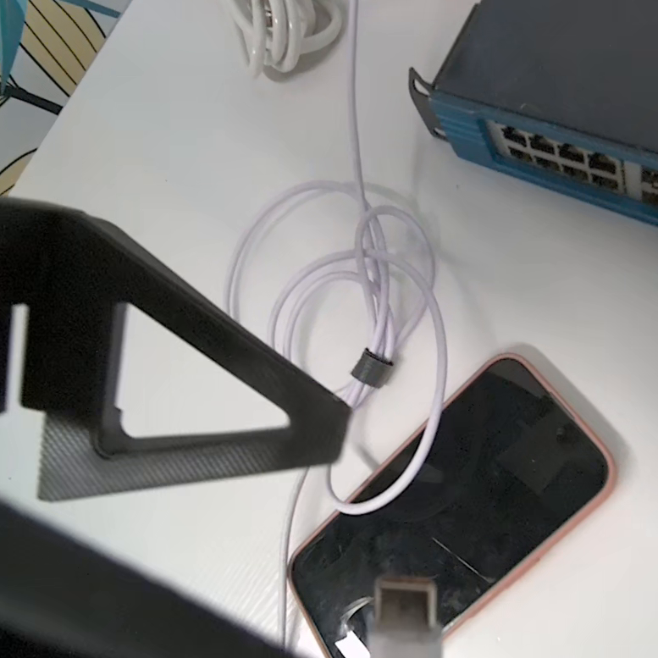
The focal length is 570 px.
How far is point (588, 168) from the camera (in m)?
0.24
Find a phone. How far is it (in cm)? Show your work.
Pixel: (518, 472)
Endpoints: (318, 639), (569, 408)
Apparent size = √((569 - 318)² + (639 - 408)²) = 341 px
Real size ≈ 14.9 cm
Depth = focal length · real size / apparent size = 570 · 14.9 / 341 = 24.9 cm
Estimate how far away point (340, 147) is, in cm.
33.2
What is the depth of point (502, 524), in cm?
23.8
